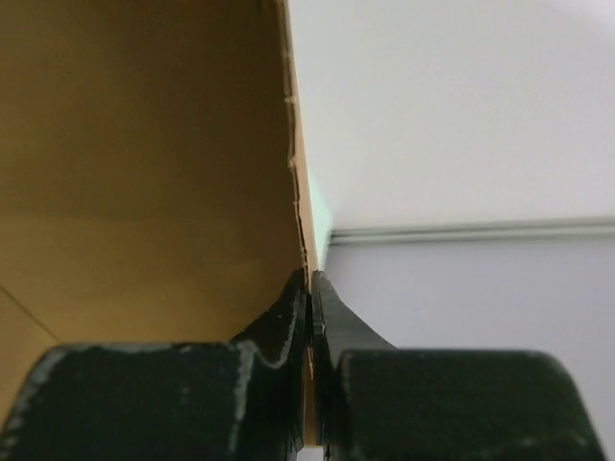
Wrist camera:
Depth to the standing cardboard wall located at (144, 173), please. 6.9 inches
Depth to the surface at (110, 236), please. 7.6 inches
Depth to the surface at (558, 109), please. 20.7 inches
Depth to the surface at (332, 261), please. 33.6 inches
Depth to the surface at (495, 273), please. 28.0 inches
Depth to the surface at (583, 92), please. 19.6 inches
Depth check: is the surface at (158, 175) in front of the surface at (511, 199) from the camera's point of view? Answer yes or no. yes
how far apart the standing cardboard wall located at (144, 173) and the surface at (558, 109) 22.5 inches
